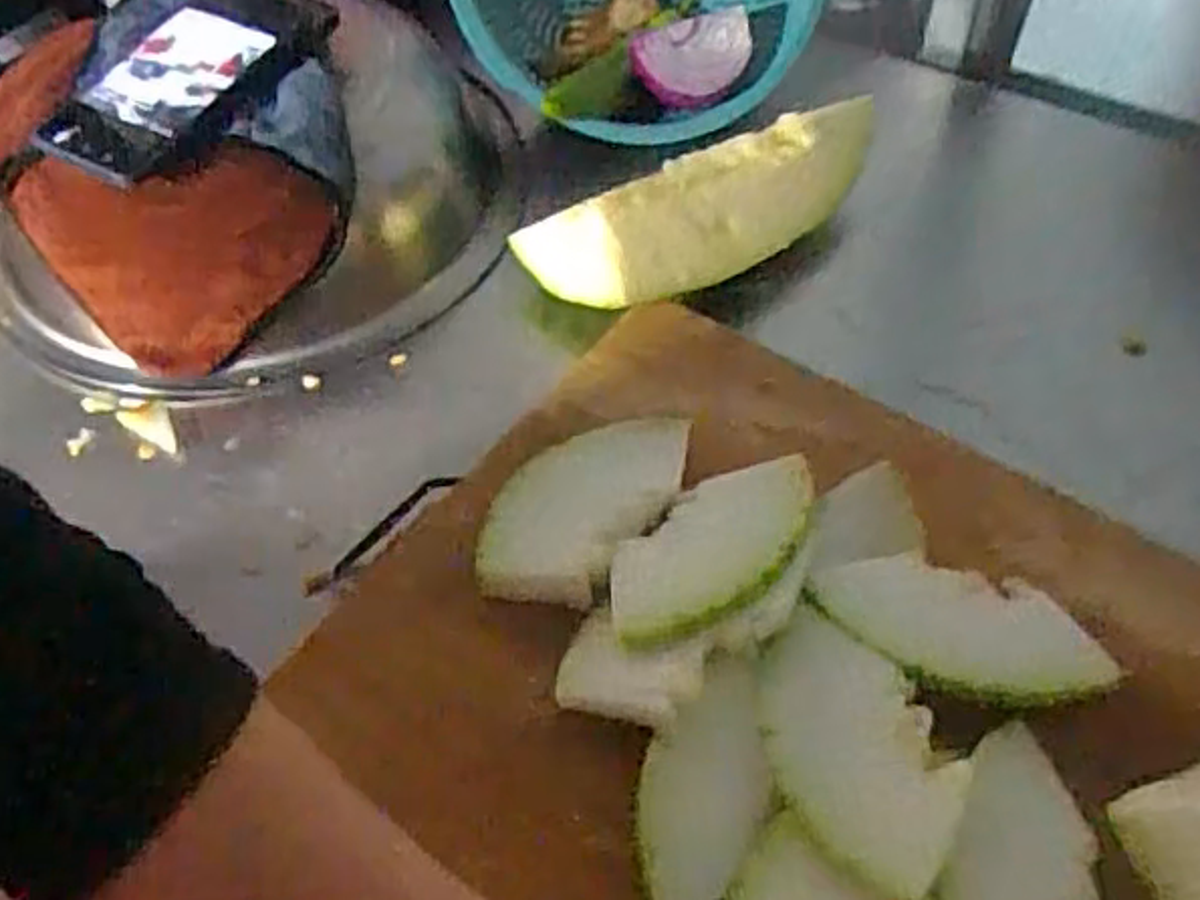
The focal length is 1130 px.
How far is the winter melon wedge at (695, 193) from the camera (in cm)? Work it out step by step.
Edge pixels: (528, 275), (873, 117)
Actual span ≈ 23.4 cm
Apparent span = sqrt((873 - 528)^2 + (275 - 117)^2) = 379 px
Depth = focal length * actual span / apparent span = 1130 * 23.4 / 379 = 69.8 cm
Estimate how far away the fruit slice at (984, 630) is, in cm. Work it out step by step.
Edge pixels: (807, 595), (1121, 668)
Actual span ≈ 14.3 cm
Apparent span = sqrt((1121 - 807)^2 + (668 - 595)^2) = 322 px
Depth = focal length * actual span / apparent span = 1130 * 14.3 / 322 = 50.2 cm
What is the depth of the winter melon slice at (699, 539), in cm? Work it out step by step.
Edge pixels: (611, 612), (814, 484)
Actual span ≈ 11.4 cm
Apparent span = sqrt((814 - 611)^2 + (612 - 484)^2) = 240 px
Depth = focal length * actual span / apparent span = 1130 * 11.4 / 240 = 53.7 cm
